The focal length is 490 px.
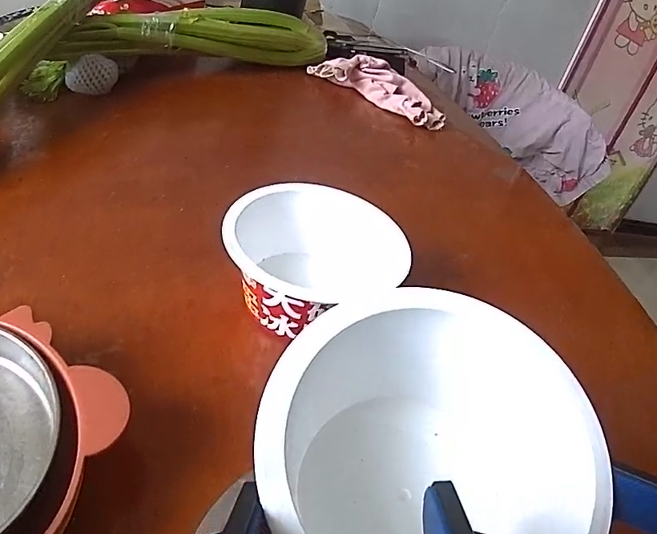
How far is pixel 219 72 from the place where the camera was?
609 mm

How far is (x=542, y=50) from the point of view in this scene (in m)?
1.426

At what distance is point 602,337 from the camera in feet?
1.199

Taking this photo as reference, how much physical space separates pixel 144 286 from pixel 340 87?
453 millimetres

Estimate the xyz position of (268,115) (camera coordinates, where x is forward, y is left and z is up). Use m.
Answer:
(0.527, 0.066, 0.169)

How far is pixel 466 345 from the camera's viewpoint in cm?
15.7

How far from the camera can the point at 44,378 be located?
0.195m

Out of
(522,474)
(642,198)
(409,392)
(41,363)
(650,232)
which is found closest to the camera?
(522,474)

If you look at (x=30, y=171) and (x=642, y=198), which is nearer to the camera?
(x=30, y=171)

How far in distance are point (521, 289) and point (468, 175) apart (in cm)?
18.5

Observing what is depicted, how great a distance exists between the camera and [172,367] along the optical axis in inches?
10.10

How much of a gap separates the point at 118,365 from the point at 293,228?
0.142 metres

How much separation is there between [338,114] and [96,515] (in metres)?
0.495

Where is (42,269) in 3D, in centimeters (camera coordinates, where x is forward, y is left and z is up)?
(29.2, 19.2, 0.7)

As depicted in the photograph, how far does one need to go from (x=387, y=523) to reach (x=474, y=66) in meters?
1.285

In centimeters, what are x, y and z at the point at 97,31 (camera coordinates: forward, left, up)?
(47.7, 26.2, 28.3)

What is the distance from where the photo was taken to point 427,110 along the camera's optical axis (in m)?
0.604

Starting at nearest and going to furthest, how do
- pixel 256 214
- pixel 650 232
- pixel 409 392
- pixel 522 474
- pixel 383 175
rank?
pixel 522 474 → pixel 409 392 → pixel 256 214 → pixel 383 175 → pixel 650 232

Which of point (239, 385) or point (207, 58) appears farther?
point (207, 58)

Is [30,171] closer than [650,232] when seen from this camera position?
Yes

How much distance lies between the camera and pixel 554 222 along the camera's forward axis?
1.642ft

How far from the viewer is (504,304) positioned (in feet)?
1.194

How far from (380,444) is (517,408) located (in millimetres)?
49
